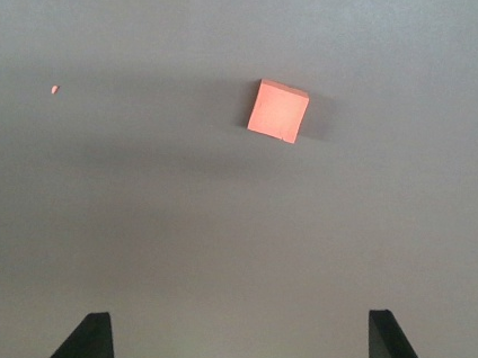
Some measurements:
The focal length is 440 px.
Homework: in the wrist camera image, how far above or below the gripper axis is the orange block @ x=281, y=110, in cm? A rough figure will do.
Shift 8cm up to line up.
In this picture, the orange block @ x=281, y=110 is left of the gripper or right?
Hmm, right.
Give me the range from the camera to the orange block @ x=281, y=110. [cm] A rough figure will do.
Approximately 54cm.
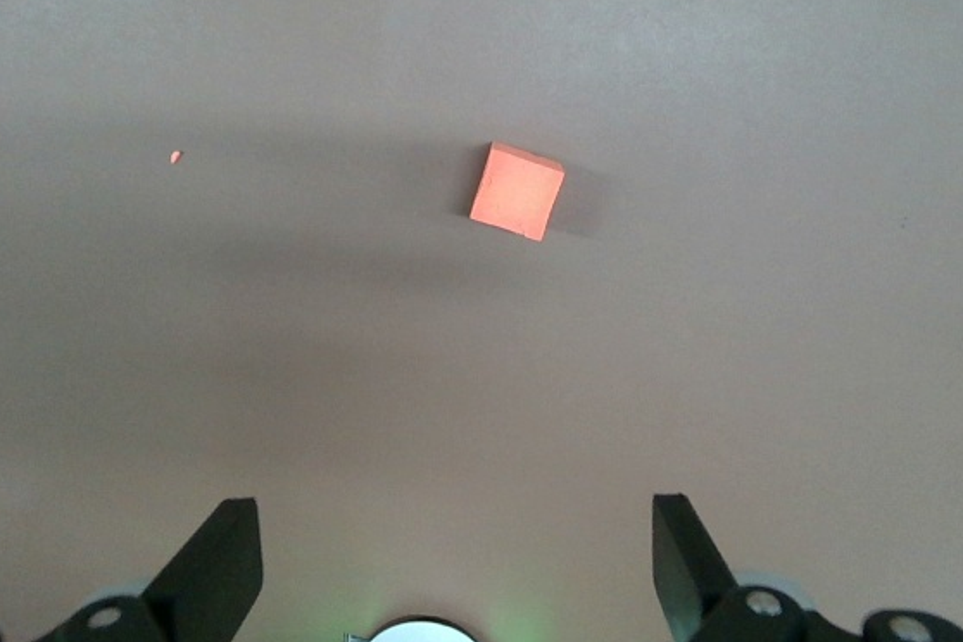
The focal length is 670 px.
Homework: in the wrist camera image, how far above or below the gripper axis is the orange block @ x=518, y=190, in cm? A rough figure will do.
Shift 7cm up to line up.
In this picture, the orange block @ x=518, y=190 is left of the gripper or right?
Hmm, right.
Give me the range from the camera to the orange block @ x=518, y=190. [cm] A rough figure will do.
Approximately 54cm.
